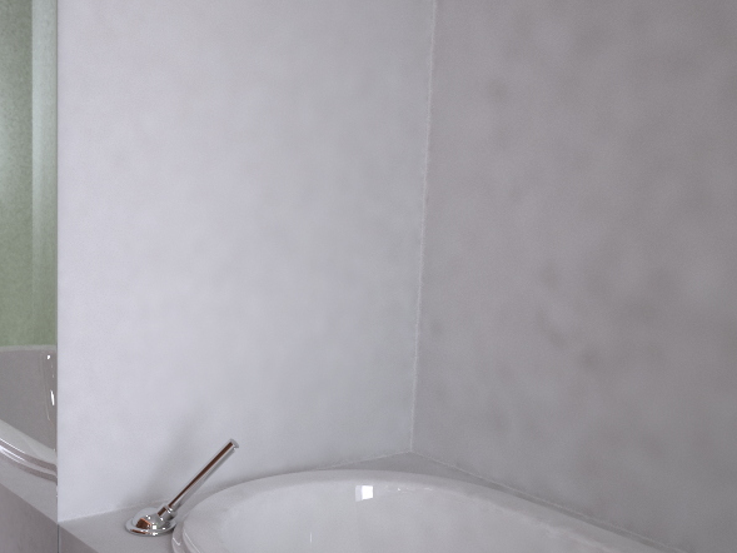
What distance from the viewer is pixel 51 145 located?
221 centimetres

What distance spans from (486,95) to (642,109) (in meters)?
0.45

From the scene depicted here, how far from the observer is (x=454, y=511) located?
2.61 metres

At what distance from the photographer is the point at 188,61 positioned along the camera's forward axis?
95.2 inches

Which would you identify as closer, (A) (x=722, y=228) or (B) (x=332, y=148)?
(A) (x=722, y=228)

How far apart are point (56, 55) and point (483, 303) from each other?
121 cm

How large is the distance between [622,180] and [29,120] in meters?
1.26

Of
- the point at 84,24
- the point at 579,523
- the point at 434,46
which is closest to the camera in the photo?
the point at 84,24

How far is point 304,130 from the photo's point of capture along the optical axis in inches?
104

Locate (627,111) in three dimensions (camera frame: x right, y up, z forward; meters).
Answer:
(0.55, 0.35, 2.45)

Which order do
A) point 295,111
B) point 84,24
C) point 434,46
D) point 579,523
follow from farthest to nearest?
1. point 434,46
2. point 295,111
3. point 579,523
4. point 84,24

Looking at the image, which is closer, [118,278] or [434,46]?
[118,278]

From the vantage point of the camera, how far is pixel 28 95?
85.2 inches

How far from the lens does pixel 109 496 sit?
7.96ft

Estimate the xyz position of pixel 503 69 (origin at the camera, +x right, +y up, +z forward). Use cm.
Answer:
(32, 50, 271)

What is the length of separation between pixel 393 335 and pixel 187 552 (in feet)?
3.13

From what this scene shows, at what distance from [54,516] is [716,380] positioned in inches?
55.4

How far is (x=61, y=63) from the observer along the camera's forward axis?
2.22 meters

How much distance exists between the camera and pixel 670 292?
7.87 feet

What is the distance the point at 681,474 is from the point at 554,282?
517 mm

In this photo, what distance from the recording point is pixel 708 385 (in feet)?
7.68

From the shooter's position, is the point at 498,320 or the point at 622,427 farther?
the point at 498,320

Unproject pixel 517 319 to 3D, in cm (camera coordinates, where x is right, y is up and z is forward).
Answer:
(36, -10, 272)
